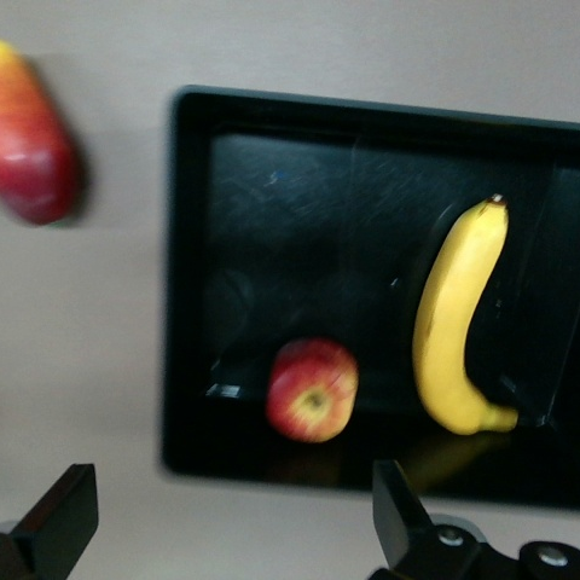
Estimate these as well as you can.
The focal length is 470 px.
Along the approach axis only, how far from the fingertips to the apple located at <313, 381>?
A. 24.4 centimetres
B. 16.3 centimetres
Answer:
B
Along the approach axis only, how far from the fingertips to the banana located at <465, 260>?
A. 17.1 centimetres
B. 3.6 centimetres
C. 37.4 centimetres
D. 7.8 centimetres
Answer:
A
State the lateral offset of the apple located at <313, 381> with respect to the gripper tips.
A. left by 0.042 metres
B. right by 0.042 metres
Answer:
B
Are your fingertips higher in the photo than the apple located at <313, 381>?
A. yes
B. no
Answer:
B
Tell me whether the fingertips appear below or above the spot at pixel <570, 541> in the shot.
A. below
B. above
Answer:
B
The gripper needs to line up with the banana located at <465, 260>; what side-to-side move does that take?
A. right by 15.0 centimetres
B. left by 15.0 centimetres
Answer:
A
